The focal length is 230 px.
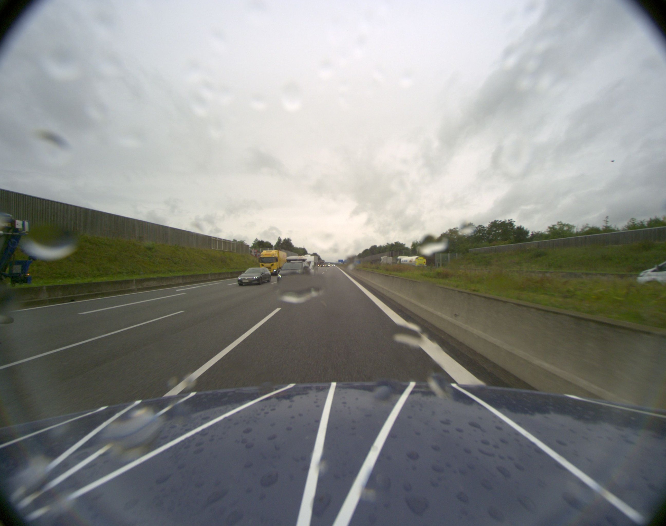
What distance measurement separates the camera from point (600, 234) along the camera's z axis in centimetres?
2810

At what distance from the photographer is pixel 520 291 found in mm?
5717

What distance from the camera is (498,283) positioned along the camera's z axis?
6237 millimetres

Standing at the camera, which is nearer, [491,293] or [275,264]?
[491,293]

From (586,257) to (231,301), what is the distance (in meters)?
36.2

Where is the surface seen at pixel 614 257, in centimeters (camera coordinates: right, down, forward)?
(2836, -81, 2362)

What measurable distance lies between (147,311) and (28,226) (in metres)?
5.28

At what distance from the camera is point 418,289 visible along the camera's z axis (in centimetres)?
692

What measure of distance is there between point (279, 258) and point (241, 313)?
97.5ft

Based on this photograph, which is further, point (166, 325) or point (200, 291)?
point (200, 291)

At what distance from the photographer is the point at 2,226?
4.43 meters

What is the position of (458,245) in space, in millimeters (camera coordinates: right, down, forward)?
(34117, -5543, 64487)

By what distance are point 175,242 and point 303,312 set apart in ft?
110

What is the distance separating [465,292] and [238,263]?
43854mm

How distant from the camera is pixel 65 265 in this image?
1566 cm

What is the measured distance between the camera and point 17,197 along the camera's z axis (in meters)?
16.9

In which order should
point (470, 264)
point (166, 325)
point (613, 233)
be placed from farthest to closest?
point (470, 264)
point (613, 233)
point (166, 325)

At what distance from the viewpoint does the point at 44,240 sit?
506 centimetres

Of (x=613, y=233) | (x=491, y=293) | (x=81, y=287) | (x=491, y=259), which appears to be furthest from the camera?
(x=491, y=259)

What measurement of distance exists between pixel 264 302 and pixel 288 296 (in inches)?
85.6

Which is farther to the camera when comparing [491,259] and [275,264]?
[491,259]

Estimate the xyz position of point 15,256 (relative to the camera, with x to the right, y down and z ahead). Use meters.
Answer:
(-6.58, -0.18, 4.83)

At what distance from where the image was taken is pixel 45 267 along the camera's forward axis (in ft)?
16.7
